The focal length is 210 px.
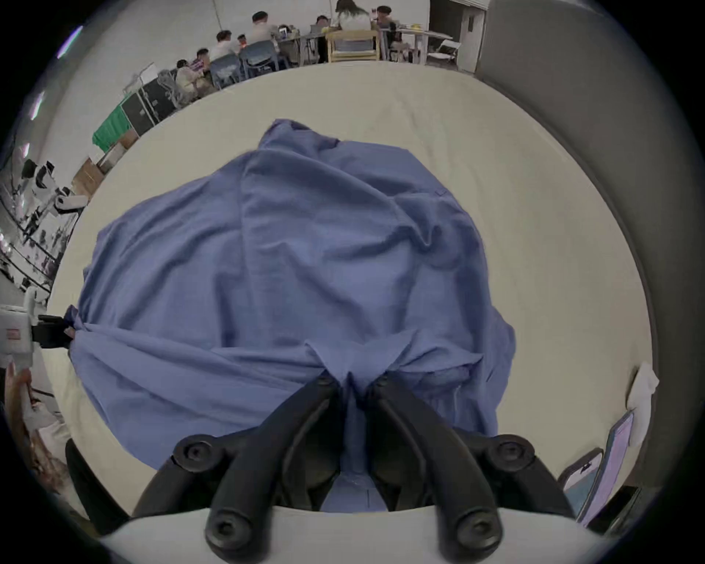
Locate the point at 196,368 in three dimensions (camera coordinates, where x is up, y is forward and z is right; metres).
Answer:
(-0.088, 0.163, -0.159)

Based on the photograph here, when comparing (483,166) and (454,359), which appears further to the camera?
(483,166)

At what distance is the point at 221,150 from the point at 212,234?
166mm

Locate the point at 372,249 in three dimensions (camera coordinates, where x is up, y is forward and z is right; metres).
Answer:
(0.031, 0.197, 0.019)

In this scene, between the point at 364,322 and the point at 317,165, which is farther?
the point at 317,165

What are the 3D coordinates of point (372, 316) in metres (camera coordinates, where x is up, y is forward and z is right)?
(-0.028, 0.174, 0.017)

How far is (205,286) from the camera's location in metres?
0.197

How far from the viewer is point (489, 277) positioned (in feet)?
0.495

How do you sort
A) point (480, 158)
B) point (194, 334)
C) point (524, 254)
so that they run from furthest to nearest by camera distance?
1. point (480, 158)
2. point (194, 334)
3. point (524, 254)

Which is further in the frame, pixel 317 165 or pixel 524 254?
pixel 317 165

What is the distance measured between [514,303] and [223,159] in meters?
0.394

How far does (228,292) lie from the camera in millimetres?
195

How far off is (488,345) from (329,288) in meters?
0.156

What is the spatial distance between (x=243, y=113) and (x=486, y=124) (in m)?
0.508

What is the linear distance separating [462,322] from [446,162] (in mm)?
179

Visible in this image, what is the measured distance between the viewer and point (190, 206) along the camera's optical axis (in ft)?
0.772

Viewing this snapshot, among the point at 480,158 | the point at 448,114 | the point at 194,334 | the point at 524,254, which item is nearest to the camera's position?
the point at 524,254

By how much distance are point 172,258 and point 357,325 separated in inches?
9.89

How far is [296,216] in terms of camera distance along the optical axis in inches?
8.46

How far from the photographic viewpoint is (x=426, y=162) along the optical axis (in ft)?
0.661

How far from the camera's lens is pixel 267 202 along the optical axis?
0.216 meters

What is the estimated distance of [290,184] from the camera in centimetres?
21.7

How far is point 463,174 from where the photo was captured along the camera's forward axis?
0.193m
